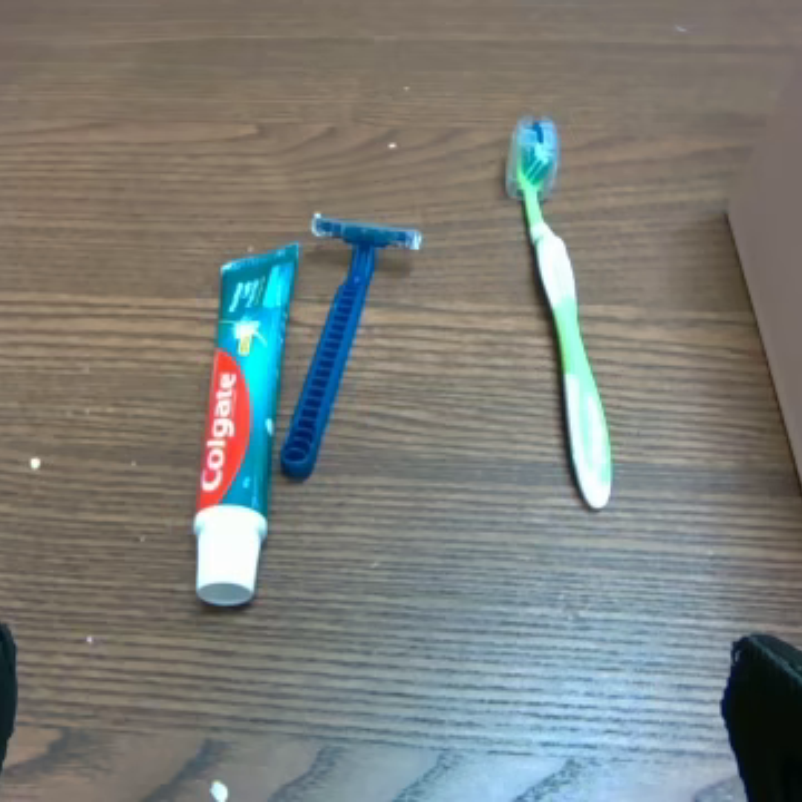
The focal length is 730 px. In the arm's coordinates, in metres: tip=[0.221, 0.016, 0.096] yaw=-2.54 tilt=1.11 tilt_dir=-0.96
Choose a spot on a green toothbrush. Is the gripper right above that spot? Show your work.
Green toothbrush: pixel (535, 134)
Going straight down, the gripper lands at: (372, 795)
Offset right in the picture: about 0.067 m
Offset up in the picture: about 0.251 m
Picture right, in the arm's axes = (cos(yaw), sin(yaw)) = (cos(-2.54), sin(-2.54)) = (-0.824, -0.566)
Picture up, in the arm's axes = (-sin(yaw), cos(yaw)) = (0.566, -0.824)
Move = offset right * picture right + offset up * picture up = 0.067 * (-0.824, -0.566) + 0.251 * (0.566, -0.824) = (0.087, -0.245) m
Goal = tip + move = (0.221, 0.016) + (0.087, -0.245) = (0.308, -0.229) m
Length of the move = sqrt(0.087^2 + (-0.245)^2) = 0.260 m
Lined up (within 0.02 m)? 0.260 >= 0.02, so no
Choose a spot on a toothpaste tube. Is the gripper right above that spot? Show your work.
Toothpaste tube: pixel (257, 277)
Going straight down, the gripper lands at: (372, 795)
Offset right in the picture: about -0.045 m
Offset up in the picture: about 0.169 m
Picture right, in the arm's axes = (cos(yaw), sin(yaw)) = (cos(-2.54), sin(-2.54)) = (-0.824, -0.566)
Picture up, in the arm's axes = (-sin(yaw), cos(yaw)) = (0.566, -0.824)
Move = offset right * picture right + offset up * picture up = -0.045 * (-0.824, -0.566) + 0.169 * (0.566, -0.824) = (0.133, -0.114) m
Goal = tip + move = (0.221, 0.016) + (0.133, -0.114) = (0.354, -0.098) m
Length of the move = sqrt(0.133^2 + (-0.114)^2) = 0.175 m
Lined up (within 0.02 m)? 0.175 >= 0.02, so no
